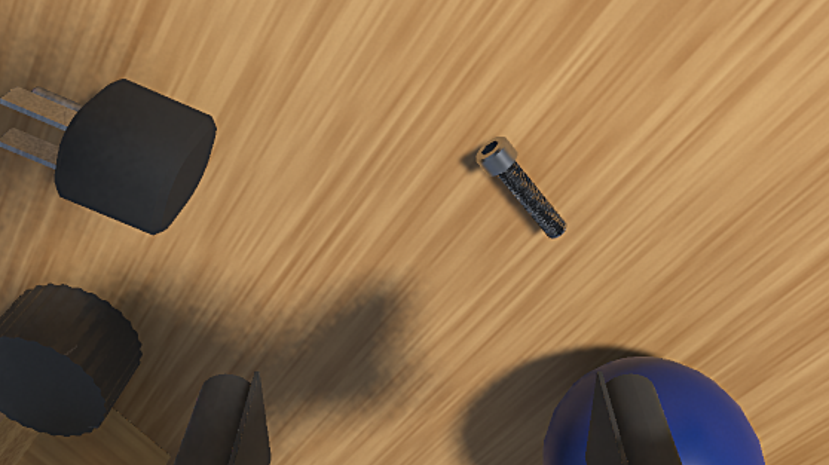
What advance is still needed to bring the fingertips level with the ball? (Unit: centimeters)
about 4.0 centimeters
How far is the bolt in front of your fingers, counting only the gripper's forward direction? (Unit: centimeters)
about 6.9 centimeters
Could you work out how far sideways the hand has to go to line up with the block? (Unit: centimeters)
left: 12.6 centimeters
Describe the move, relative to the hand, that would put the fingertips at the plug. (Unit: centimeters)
left: 7.0 centimeters, up: 1.8 centimeters, forward: 6.1 centimeters
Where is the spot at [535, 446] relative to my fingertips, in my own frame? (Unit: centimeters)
right: 3.5 centimeters, down: 10.2 centimeters, forward: 8.2 centimeters
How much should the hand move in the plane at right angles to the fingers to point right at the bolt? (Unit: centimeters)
right: 2.2 centimeters, up: 0.5 centimeters
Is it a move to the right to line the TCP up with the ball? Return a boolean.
true
